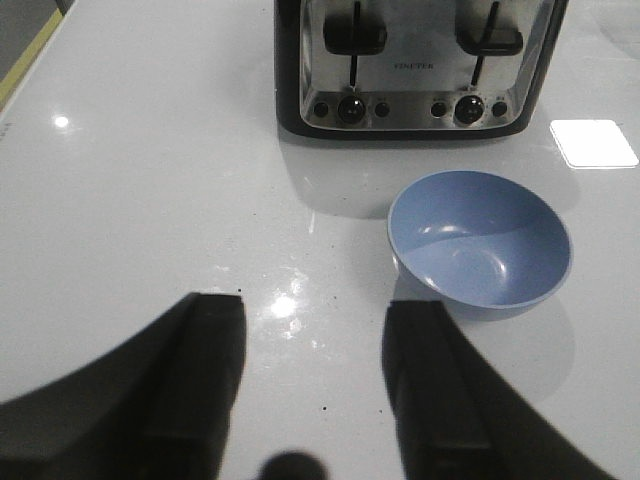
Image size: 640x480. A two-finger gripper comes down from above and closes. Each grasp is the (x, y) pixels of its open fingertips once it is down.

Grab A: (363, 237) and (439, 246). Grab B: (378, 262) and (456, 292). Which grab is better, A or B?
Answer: A

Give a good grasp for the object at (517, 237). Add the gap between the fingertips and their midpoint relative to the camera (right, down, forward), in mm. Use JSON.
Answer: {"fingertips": [[453, 345], [462, 295]], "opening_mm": 42, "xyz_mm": [98, 73, 351]}

